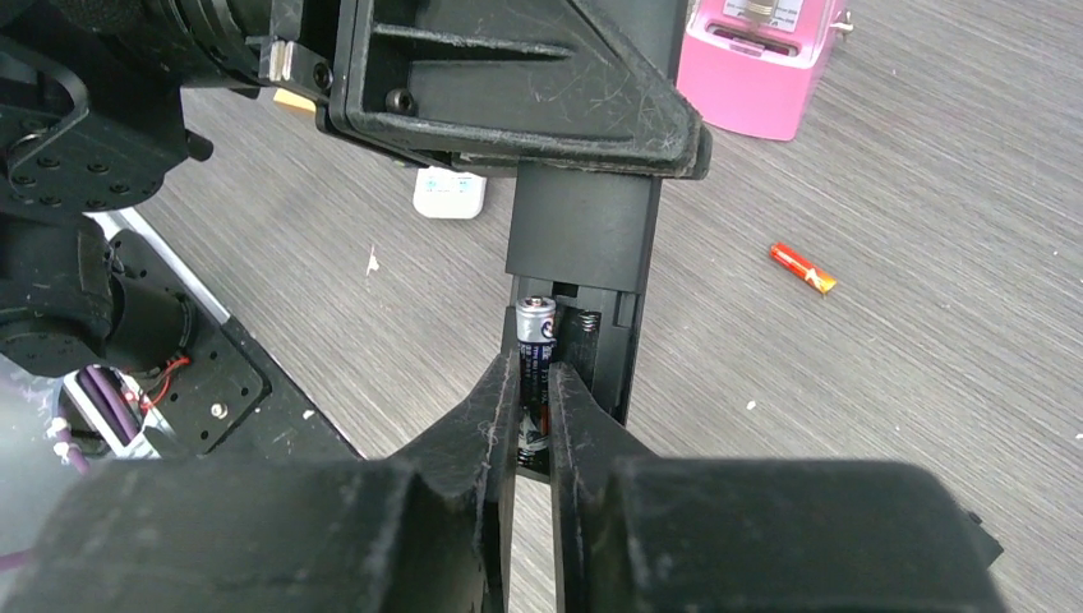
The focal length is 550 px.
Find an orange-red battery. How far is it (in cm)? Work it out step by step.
Pixel: (802, 268)
Endpoints: (770, 246), (831, 288)
Span in pixels = √((831 − 770)² + (288 − 246)²) = 74 px
Real span ≈ 4.4 cm
Depth = focal length × real span ÷ span in pixels = 550 × 4.4 ÷ 74 = 32.7 cm
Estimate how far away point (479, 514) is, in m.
0.066
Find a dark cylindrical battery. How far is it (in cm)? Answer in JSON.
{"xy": [537, 330], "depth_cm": 13.6}
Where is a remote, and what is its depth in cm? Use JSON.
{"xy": [583, 233], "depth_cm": 14.0}
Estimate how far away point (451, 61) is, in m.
0.139
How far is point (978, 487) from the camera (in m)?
0.304
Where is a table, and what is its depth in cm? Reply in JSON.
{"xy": [894, 383], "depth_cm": 32.6}
